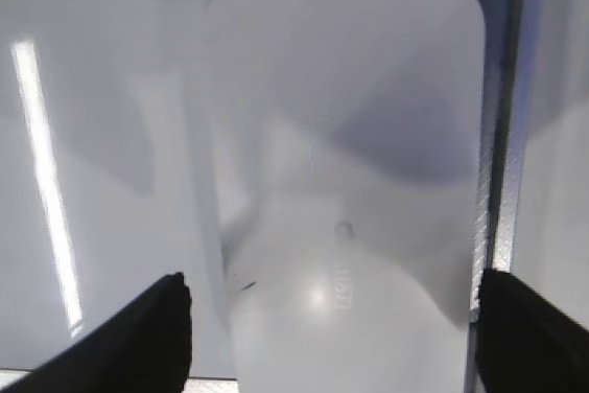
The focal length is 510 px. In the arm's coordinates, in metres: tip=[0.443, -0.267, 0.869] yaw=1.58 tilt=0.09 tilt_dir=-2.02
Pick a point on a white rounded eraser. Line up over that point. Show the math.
White rounded eraser: pixel (345, 205)
Going straight down, the gripper lands at: (333, 287)
Offset right in the picture ≈ 0.002 m
Offset up in the picture ≈ 0.022 m
Picture right, in the arm's axes = (cos(yaw), sin(yaw)) = (cos(1.58), sin(1.58)) = (-0.009, 1.000)
Picture up, in the arm's axes = (-sin(yaw), cos(yaw)) = (-1.000, -0.009)
Move = offset right * picture right + offset up * picture up = 0.002 * (-0.009, 1.000) + 0.022 * (-1.000, -0.009) = (-0.022, 0.002) m
Goal = tip + move = (0.443, -0.267) + (-0.022, 0.002) = (0.421, -0.265) m
Distance to move = sqrt((-0.022)^2 + 0.002^2) = 0.022 m
Lined up before moving (within 0.02 m)? 0.022 >= 0.02, so no
